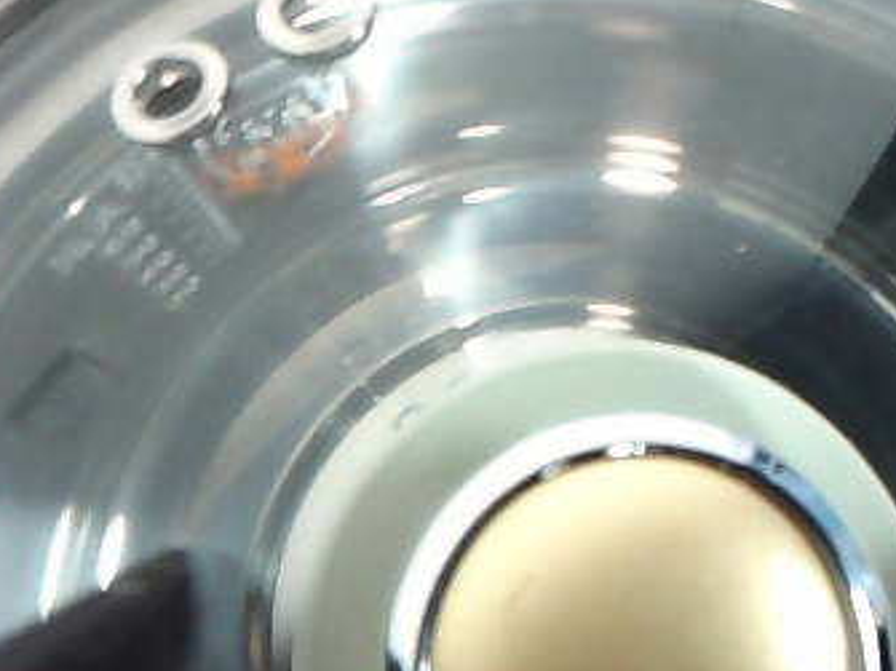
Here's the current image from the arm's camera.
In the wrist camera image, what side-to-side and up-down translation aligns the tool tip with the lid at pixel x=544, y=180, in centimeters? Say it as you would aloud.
One centimetre left, three centimetres up
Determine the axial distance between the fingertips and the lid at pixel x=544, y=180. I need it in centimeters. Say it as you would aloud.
Seven centimetres
